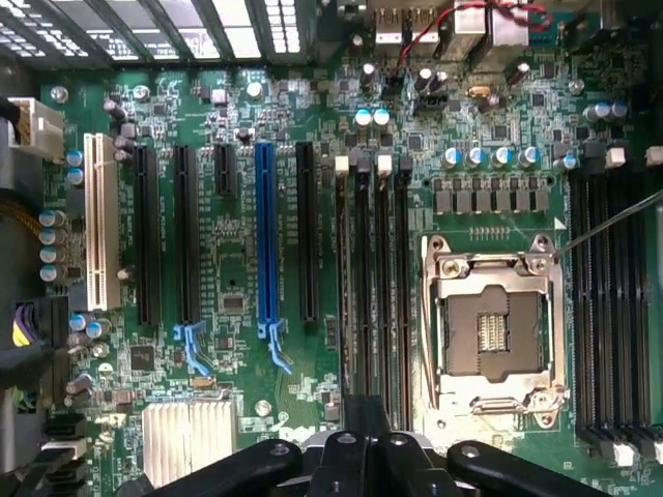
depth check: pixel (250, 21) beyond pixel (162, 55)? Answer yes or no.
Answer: No.
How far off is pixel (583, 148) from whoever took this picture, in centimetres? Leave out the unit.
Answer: 21.2
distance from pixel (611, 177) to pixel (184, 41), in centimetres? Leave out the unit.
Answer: 22.3
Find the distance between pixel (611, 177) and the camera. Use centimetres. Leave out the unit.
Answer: 20.9
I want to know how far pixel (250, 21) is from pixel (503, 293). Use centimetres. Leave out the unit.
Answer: 17.8
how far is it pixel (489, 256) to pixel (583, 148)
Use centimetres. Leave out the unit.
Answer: 7.7
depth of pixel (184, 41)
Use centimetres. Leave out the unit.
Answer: 19.0
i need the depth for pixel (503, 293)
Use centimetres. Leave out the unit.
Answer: 21.2
